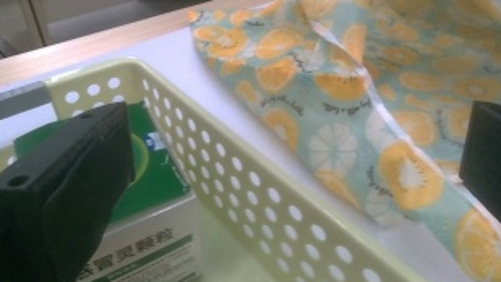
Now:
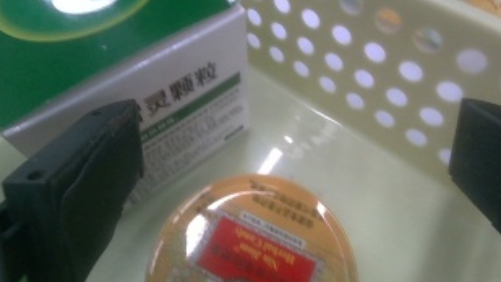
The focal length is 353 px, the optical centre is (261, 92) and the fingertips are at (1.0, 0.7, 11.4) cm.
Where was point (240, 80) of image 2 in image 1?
[192, 239]
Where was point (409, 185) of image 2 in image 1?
out of view
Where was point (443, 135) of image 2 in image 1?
out of view
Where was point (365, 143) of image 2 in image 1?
out of view
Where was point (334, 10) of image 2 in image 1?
[266, 197]
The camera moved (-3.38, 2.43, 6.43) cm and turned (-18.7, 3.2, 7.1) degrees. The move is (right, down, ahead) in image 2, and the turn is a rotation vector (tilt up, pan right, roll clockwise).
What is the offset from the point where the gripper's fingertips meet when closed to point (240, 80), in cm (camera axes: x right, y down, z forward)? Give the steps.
Match in image 1: (192, 239)
Lens distortion: small
Without the rotation = (192, 239) rotated by (18.7, -3.2, -7.1) degrees = (188, 125)
Parallax in x = 188 - 240 = -52 px
Pixels from centre = 188 - 261 = -73 px
Depth = (focal length * move right - pixels from centre * move ahead) / parallax = (353 * (-3.38) - (-73) * 6.43) / (-52) = (-1193.14 - (-469.39)) / (-52) = -723.75 / (-52) = 13.9 cm
Right of the camera = (x - centre x) * depth / focal length = (240 - 261) * 13.9 / 353 = -0.8 cm
Down from the camera = (y - centre y) * depth / focal length = (80 - 92) * 13.9 / 353 = -0.5 cm
Offset = (right, down, depth) - fingertips = (-0.8, -0.5, 13.9) - (1.0, 0.7, 11.4) = (-1.8, -1.2, 2.5) cm
Between the fingers? no
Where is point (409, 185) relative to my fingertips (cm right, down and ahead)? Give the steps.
Match in image 1: out of view, so can't triangulate
Depth by eye ~ 15.8 cm
Right of the camera = (x - centre x) * depth / focal length = (409 - 261) * 15.8 / 353 = 6.6 cm
Down from the camera = (y - centre y) * depth / focal length = (185 - 92) * 15.8 / 353 = 4.2 cm
Offset = (right, down, depth) - fingertips = (6.6, 4.2, 15.8) - (1.0, 0.7, 11.4) = (5.6, 3.5, 4.4) cm
Between the fingers? no
